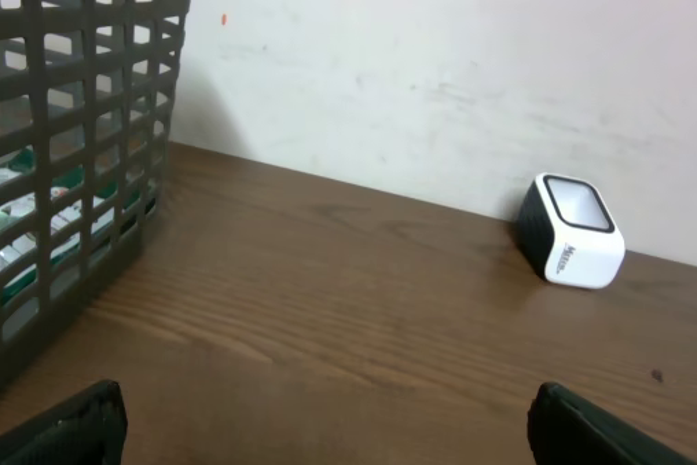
1. What is the depth gap between the gripper fingertips and the grey basket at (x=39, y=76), along the approach direction only? Reply in plain English.
Along where the gripper points, the separation between its tips and the grey basket is 13.9 centimeters.
2. lateral offset of the grey basket from the gripper fingers? Reply in plain English.
To be in line with the grey basket, the fingertips should slide 12.9 centimeters to the left.
